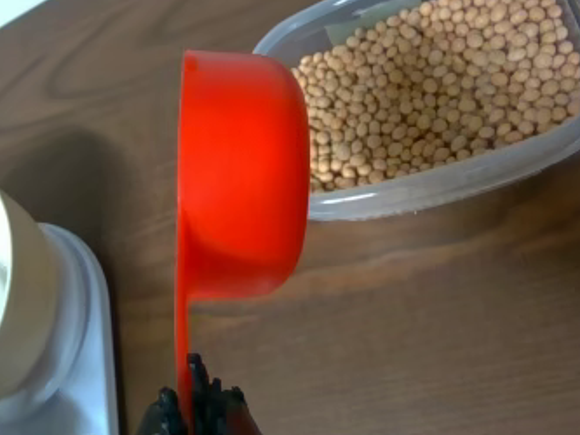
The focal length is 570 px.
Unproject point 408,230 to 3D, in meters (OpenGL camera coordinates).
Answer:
(0.063, -0.008, -0.329)

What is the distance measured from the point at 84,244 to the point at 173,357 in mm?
106

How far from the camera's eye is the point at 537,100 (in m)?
0.274

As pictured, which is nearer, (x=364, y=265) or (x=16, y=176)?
(x=364, y=265)

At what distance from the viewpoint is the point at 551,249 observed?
0.999ft

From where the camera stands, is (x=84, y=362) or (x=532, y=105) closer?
(x=532, y=105)

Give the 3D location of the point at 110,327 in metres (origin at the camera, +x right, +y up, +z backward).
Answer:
(-0.118, -0.073, -0.357)

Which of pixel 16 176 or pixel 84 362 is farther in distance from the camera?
pixel 16 176

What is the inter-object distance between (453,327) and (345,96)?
13.1cm

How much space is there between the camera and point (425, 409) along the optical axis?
0.970 feet

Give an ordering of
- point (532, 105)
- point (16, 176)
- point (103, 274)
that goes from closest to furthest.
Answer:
point (532, 105)
point (103, 274)
point (16, 176)

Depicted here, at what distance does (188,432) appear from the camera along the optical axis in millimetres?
83

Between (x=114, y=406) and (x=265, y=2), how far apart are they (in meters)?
0.299

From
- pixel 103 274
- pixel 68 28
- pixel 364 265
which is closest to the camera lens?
pixel 364 265

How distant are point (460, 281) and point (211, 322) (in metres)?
0.143

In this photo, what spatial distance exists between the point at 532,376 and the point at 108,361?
234 mm

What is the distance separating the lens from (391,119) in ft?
0.978

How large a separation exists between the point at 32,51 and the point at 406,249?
1.259 ft

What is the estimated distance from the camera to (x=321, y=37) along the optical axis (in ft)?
1.042

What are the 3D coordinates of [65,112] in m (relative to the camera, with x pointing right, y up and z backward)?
(-0.188, 0.089, -0.454)

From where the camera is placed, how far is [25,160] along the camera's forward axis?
1.483ft

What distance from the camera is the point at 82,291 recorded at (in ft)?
1.151

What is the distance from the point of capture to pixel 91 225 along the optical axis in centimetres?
40.4
